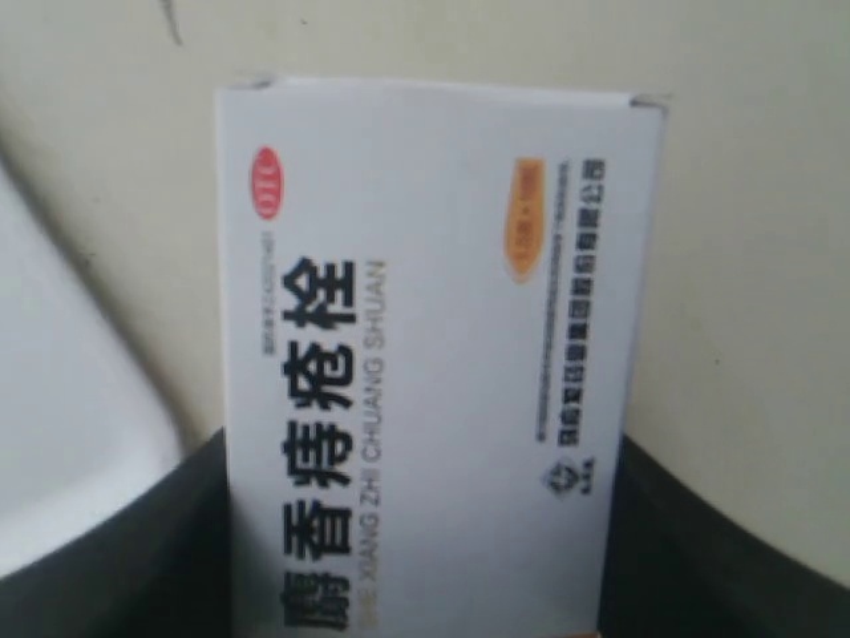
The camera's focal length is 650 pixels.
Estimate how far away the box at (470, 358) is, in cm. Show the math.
Physical size ≈ 5.4 cm
Opposite edges: (226, 358), (628, 358)
Size in pixels = 628 − 226 = 402 px
Depth = focal length × physical size / size in pixels = 650 × 5.4 / 402 = 8.7 cm
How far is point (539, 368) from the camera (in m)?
0.087
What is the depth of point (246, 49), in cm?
14.7
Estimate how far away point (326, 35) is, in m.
0.147
